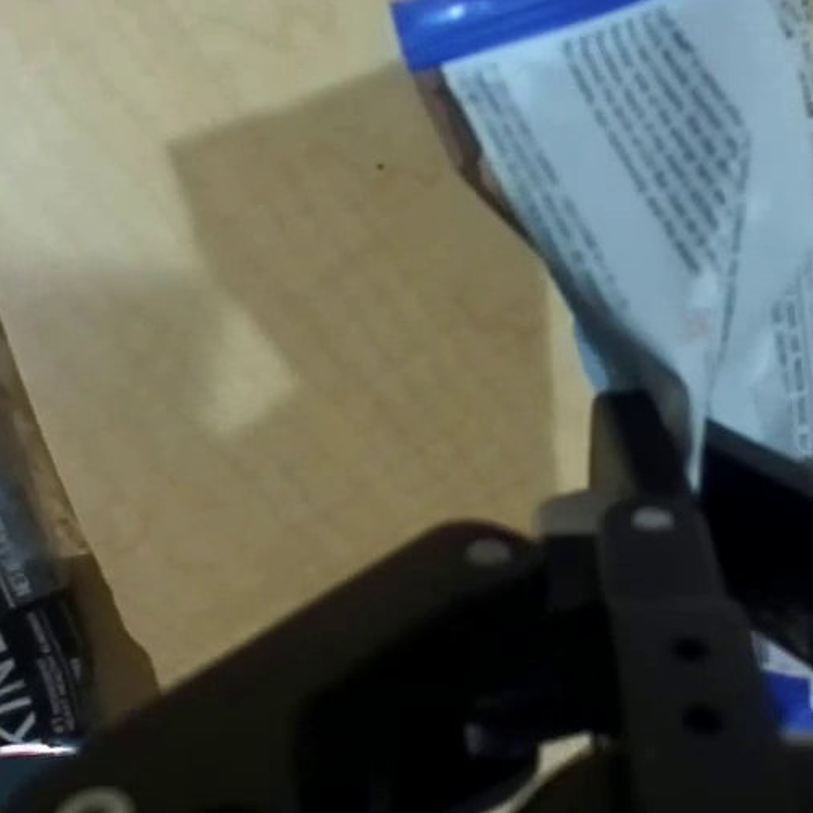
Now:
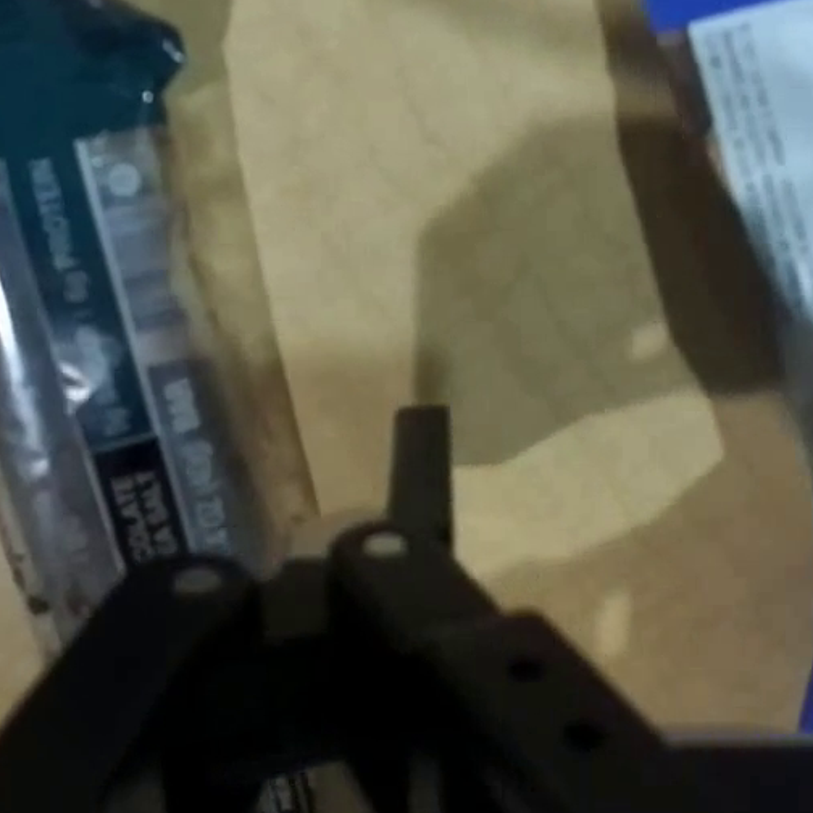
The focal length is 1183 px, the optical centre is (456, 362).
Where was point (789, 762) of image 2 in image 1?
on the gripper
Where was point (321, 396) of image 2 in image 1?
[68, 446]
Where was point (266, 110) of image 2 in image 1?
[12, 285]
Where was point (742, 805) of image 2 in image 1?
on the gripper
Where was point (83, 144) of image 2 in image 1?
out of view
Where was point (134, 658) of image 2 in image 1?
on the gripper
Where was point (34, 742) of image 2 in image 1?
on the gripper
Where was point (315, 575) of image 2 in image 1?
on the gripper
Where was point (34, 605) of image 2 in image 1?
out of view
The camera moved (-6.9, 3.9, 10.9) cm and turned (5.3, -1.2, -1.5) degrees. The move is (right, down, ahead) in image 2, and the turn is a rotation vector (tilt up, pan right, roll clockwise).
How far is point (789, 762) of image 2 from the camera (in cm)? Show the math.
In image 1: it moves with the camera, so can't triangulate
Depth ≈ 9.5 cm
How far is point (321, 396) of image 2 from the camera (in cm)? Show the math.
In image 1: (68, 446)
Lens distortion: small
With the camera's turn undone = (68, 446) rotated by (-5.3, 1.2, 1.5) degrees = (88, 546)
Shift in x = 88 − 321 = -233 px
Pixels from centre = 88 − 456 = -368 px
Depth = (focal length × move right − pixels from centre × move ahead) ÷ shift = (1183 × (-6.9) − (-368) × 10.9) ÷ (-233) = (-8162.7 − (-4011.2)) ÷ (-233) = -4151.5 ÷ (-233) = 17.8 cm
